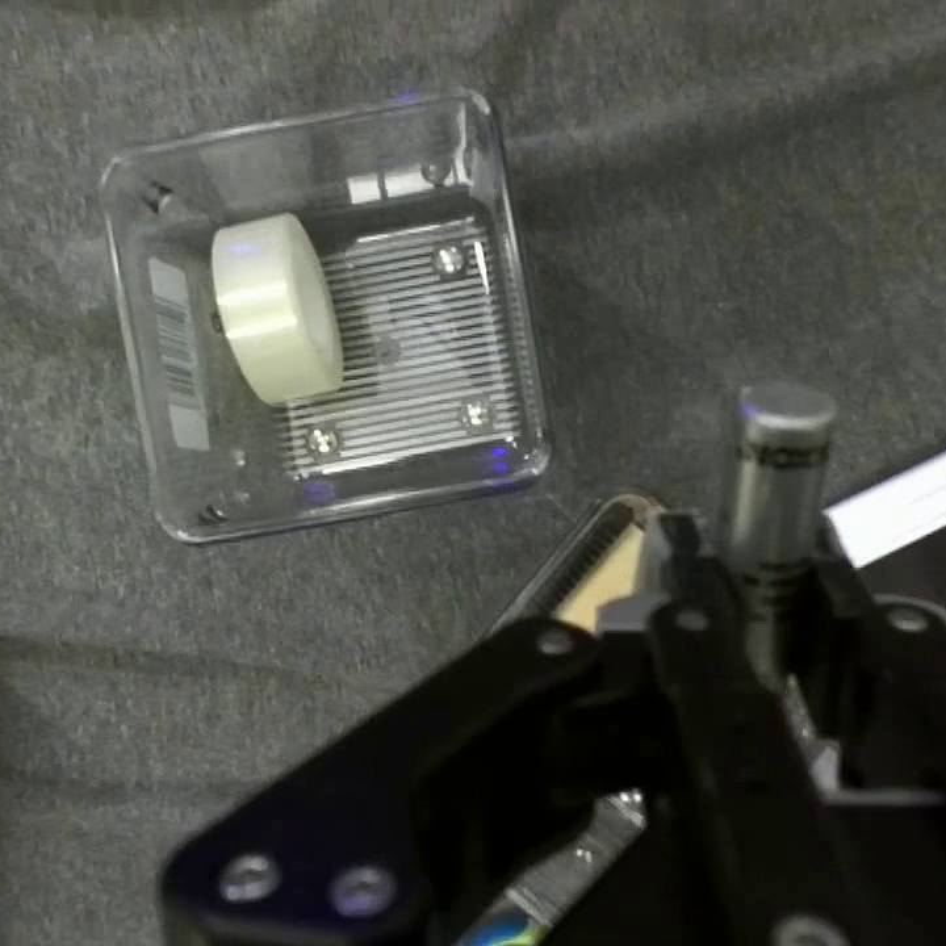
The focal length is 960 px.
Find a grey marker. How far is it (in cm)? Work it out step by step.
Location: (783, 411)
Edges: (718, 527), (815, 541)
Apparent span = √((815 − 718)² + (541 − 527)²) = 98 px
Actual span ≈ 1.5 cm
Depth = focal length × actual span ÷ apparent span = 960 × 1.5 ÷ 98 = 14.7 cm
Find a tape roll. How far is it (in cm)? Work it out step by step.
Location: (270, 277)
Edges: (253, 221), (298, 399)
Apparent span = √((298 − 253)² + (399 − 221)²) = 184 px
Actual span ≈ 5.2 cm
Depth = focal length × actual span ÷ apparent span = 960 × 5.2 ÷ 184 = 27.1 cm
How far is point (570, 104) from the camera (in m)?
0.31
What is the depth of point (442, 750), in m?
0.10
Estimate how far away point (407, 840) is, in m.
0.09
